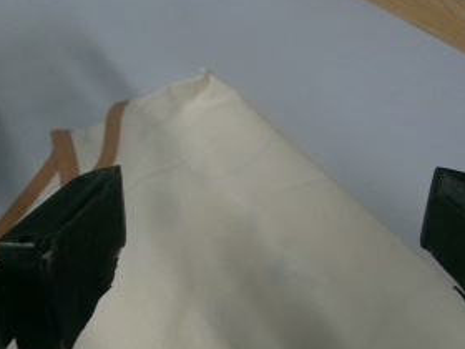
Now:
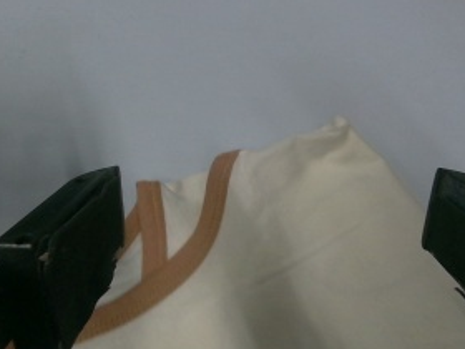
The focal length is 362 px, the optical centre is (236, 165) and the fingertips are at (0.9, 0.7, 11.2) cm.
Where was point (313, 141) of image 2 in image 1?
[183, 85]
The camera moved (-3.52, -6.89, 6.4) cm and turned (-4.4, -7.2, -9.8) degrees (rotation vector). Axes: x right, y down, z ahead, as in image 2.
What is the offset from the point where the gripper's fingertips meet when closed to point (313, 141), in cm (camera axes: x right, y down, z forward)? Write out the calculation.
Match in image 1: (183, 85)
Lens distortion: small
With the camera's turn undone = (183, 85) rotated by (4.4, 7.2, 9.8) degrees = (245, 52)
Parallax in y = 52 - 141 = -89 px
Pixels from centre = 52 - 165 = -113 px
Depth = (focal length * move down - pixels from centre * move ahead) / parallax = (362 * (-6.89) - (-113) * 6.4) / (-89) = (-2494.18 - (-723.2)) / (-89) = -1770.98 / (-89) = 19.9 cm
Right of the camera = (x - centre x) * depth / focal length = (313 - 236) * 19.9 / 362 = 4.2 cm
Down from the camera = (y - centre y) * depth / focal length = (141 - 165) * 19.9 / 362 = -1.3 cm
Offset = (right, down, depth) - fingertips = (4.2, -1.3, 19.9) - (0.9, 0.7, 11.2) = (3.3, -2.0, 8.7) cm
If I closed now, would that point be between the fingertips? no
